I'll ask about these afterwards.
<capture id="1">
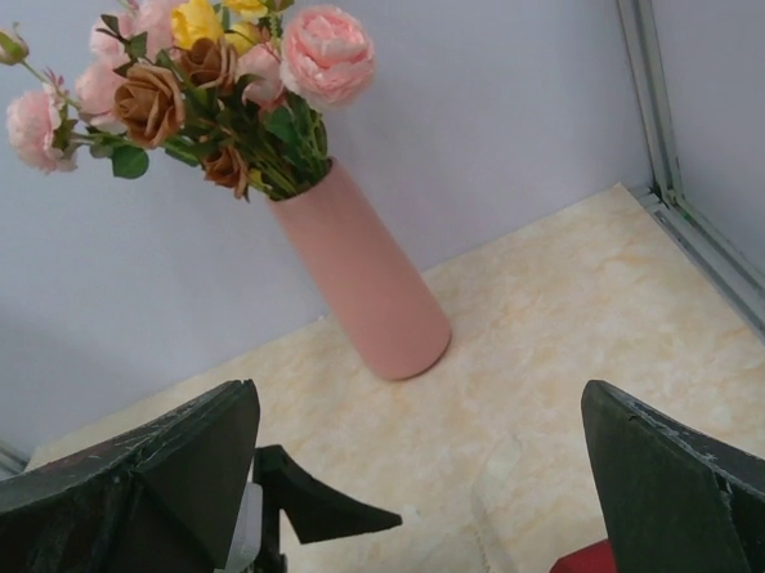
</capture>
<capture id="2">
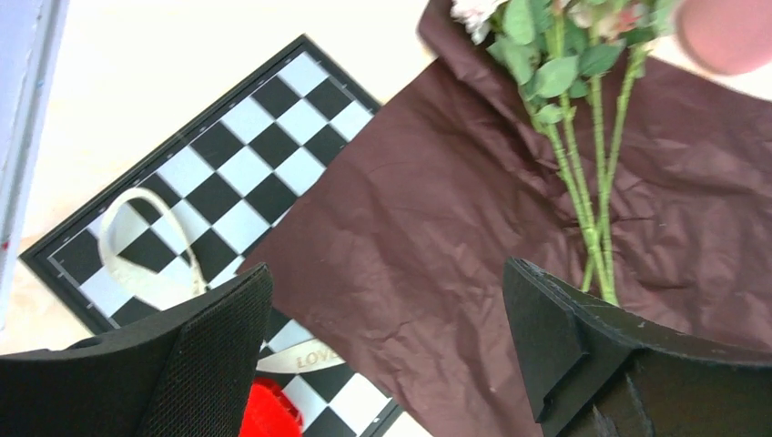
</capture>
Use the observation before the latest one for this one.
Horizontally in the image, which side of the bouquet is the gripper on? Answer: right
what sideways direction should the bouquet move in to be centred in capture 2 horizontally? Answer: left
